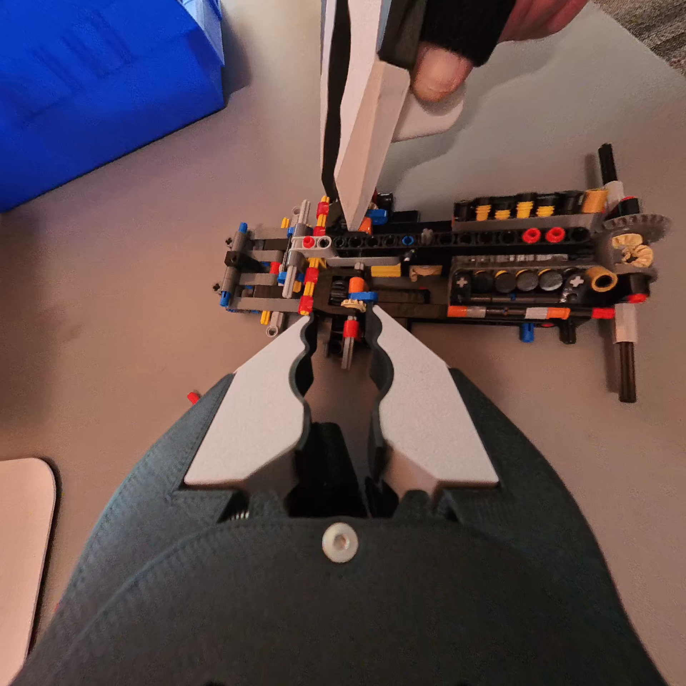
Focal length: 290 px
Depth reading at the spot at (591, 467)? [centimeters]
11.8
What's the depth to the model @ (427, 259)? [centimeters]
13.7
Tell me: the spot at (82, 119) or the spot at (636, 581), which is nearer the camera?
spot at (636, 581)
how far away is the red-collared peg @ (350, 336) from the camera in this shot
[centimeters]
13.8
